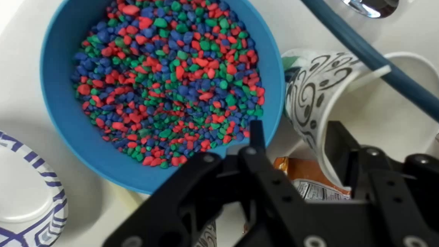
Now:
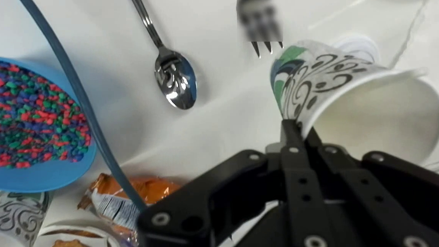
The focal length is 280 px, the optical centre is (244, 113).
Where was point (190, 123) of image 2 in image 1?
hidden
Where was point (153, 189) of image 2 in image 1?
hidden
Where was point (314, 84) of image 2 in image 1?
moved
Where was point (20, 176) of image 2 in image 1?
hidden
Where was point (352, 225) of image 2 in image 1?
on the gripper
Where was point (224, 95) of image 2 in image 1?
out of view
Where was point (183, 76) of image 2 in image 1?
out of view
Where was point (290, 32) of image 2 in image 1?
out of view
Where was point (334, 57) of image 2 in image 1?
moved
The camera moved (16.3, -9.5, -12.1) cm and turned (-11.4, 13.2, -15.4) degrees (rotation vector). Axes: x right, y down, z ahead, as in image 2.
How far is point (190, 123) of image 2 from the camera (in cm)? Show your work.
In image 1: hidden, so can't triangulate
Estimated depth ~ 40.1 cm
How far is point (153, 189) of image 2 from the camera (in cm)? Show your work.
In image 1: hidden, so can't triangulate
Estimated depth ~ 41.3 cm
